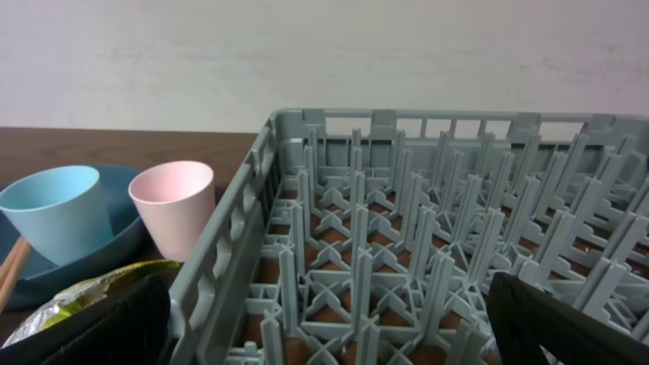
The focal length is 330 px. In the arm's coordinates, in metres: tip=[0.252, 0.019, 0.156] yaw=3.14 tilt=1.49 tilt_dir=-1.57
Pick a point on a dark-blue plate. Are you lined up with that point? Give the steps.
Dark-blue plate: pixel (46, 278)
Spot straight below the gripper: below the image
Offset right in the image ≈ -0.224 m
Offset up in the image ≈ 0.122 m
Image right, in the arm's axes = (cos(yaw), sin(yaw)) = (cos(3.14), sin(3.14)) = (-1.000, 0.002)
Image up, in the arm's axes = (-sin(yaw), cos(yaw)) = (-0.002, -1.000)
Move = offset right × image right + offset up × image up = -0.224 × (-1.000, 0.002) + 0.122 × (-0.002, -1.000) = (0.224, -0.122) m
Target = tip + move = (0.252, 0.019) + (0.224, -0.122) = (0.476, -0.103) m
Distance to move = √(0.224² + (-0.122)²) = 0.255 m
Lined up (within 0.02 m)? 0.255 ≥ 0.02, so no
